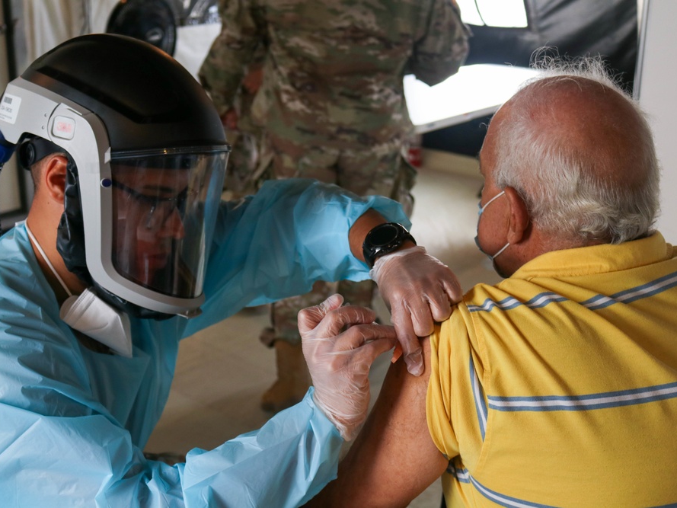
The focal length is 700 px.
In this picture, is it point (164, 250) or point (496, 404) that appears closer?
point (496, 404)

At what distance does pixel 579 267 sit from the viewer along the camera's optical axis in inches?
41.6

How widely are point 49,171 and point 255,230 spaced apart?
20.4 inches

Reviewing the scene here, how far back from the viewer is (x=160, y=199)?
4.34ft

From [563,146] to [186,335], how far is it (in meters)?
1.15

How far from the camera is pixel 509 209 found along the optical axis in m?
1.13

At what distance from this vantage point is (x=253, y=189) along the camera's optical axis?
10.9 feet

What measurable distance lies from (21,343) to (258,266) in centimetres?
64

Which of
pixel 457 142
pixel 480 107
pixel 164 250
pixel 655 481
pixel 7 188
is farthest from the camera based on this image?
pixel 457 142

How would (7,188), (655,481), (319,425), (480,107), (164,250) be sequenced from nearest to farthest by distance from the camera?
(655,481), (319,425), (164,250), (7,188), (480,107)

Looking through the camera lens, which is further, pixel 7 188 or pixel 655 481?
pixel 7 188

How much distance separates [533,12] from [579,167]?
1805 millimetres

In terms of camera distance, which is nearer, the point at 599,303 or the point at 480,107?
the point at 599,303

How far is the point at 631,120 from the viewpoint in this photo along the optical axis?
3.52 feet

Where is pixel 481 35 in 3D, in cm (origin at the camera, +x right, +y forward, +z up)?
(59, 287, 90)

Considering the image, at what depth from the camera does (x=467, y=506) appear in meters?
1.10

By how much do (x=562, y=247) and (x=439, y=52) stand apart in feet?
5.83

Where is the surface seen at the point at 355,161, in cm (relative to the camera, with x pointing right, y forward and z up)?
(7, 275, 36)

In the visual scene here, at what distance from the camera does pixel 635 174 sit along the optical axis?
1057 mm

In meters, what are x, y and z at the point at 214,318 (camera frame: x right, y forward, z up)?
(-0.31, 1.74, -0.16)

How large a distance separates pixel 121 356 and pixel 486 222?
2.56ft

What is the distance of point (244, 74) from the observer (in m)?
2.94

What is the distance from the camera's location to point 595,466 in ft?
2.98
